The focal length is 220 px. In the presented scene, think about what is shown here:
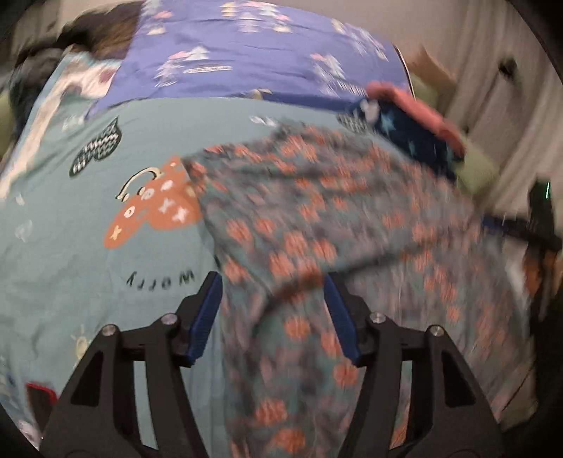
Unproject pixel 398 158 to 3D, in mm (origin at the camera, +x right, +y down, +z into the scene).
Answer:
(223, -114, 325)

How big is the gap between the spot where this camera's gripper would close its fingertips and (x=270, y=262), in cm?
2.5

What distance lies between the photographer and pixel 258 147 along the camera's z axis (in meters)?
0.251

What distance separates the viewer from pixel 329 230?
0.184 m

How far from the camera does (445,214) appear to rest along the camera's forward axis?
0.857 ft

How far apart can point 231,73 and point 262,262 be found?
0.697m

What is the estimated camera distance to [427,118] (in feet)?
0.988

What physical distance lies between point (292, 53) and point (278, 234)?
0.887 m

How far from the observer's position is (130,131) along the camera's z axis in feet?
1.070

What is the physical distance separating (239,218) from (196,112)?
0.924 ft

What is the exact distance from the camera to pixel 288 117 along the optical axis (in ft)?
1.168

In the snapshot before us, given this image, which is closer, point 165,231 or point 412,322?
point 412,322

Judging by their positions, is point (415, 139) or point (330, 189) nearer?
point (330, 189)

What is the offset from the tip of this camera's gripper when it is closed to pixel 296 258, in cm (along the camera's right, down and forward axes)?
(1.8, -0.9, 3.0)

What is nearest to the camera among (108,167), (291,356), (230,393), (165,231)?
(230,393)

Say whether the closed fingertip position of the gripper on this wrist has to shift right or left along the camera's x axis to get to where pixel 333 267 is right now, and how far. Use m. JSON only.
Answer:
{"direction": "right", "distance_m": 0.047}

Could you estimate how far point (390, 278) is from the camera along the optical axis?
16.2 cm

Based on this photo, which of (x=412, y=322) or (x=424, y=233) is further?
(x=424, y=233)

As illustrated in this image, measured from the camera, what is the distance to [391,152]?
1.224 feet

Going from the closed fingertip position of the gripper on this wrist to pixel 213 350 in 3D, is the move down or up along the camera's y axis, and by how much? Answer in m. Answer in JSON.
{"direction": "down", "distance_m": 0.045}

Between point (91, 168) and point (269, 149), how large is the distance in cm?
33.2

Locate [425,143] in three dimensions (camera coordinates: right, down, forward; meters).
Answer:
(0.309, -0.161, 0.335)

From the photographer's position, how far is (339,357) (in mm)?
115

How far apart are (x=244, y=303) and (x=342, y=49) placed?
118.6 cm

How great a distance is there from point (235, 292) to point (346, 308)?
8.0 cm

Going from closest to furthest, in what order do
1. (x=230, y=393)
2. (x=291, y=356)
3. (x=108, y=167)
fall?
1. (x=230, y=393)
2. (x=291, y=356)
3. (x=108, y=167)

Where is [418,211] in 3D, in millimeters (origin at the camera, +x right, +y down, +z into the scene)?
(197, -16, 243)
